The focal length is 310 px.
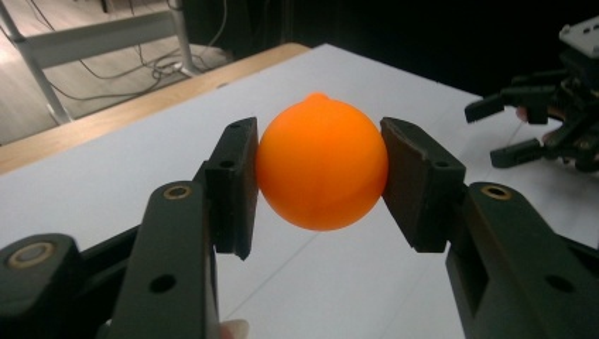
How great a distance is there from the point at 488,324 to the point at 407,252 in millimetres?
226

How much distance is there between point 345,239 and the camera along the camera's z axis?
0.930 ft

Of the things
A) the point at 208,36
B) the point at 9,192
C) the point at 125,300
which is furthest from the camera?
the point at 208,36

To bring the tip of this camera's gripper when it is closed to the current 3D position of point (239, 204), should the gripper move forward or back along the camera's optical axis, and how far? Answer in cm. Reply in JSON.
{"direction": "back", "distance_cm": 2.5}

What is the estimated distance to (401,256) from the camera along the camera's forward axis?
0.891 feet

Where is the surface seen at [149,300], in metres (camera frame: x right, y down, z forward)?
(-0.024, 0.021, 0.049)

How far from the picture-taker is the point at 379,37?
1.317m

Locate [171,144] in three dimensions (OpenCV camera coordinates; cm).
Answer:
(-15.9, -3.1, 38.1)

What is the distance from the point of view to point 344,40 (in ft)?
4.843

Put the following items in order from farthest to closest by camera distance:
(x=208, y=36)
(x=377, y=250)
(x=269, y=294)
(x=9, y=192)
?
1. (x=208, y=36)
2. (x=9, y=192)
3. (x=377, y=250)
4. (x=269, y=294)

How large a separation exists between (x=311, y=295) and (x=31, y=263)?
8.33 inches

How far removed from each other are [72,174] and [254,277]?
0.806 feet

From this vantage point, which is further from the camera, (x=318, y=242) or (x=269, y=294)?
(x=318, y=242)

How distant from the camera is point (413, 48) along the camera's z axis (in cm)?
121.2

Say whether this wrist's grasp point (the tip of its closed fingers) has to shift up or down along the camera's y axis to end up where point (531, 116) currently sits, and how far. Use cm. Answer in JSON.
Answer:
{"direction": "up", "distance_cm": 5.4}

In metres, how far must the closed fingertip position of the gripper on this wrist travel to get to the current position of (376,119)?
0.356

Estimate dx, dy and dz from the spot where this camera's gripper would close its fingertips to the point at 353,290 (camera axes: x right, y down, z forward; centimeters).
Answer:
(3.9, 10.2, 13.9)

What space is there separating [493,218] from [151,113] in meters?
0.500

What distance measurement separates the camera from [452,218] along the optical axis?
0.269 feet

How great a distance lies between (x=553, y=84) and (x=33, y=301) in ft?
1.400

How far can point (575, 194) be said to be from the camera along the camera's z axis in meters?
0.339

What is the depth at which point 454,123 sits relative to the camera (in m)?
0.441

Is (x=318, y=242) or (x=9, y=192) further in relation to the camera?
(x=9, y=192)

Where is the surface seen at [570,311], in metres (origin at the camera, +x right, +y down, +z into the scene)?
(0.042, 0.022, 0.048)

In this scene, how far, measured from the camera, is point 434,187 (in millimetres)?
80

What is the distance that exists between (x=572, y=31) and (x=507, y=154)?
12.3 centimetres

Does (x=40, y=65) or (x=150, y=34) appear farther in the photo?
(x=150, y=34)
